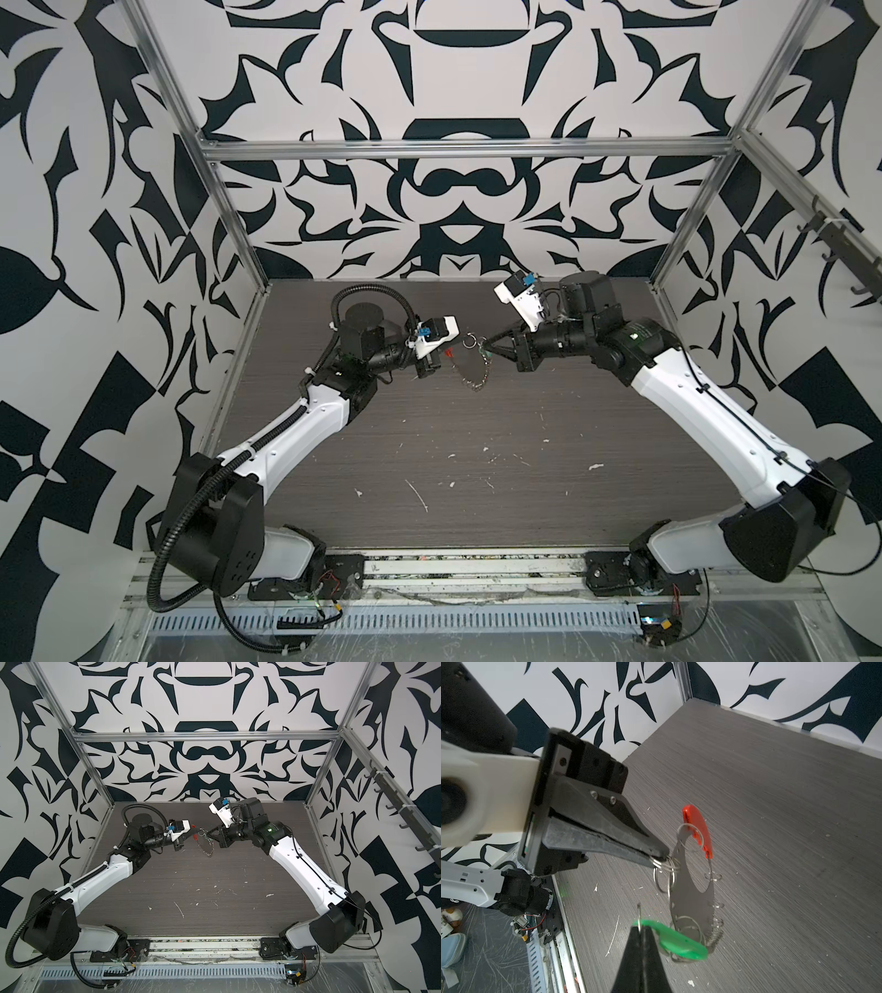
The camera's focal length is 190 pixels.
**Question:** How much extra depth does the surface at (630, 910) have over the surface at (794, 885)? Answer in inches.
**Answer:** 2.7 inches

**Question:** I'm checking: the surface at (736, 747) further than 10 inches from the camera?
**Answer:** yes

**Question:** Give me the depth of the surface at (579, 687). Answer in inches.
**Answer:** 20.7 inches

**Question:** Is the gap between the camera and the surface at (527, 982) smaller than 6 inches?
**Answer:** no

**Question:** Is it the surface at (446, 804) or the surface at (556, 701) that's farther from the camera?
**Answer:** the surface at (556, 701)

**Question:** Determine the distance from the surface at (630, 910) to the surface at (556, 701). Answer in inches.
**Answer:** 22.6 inches

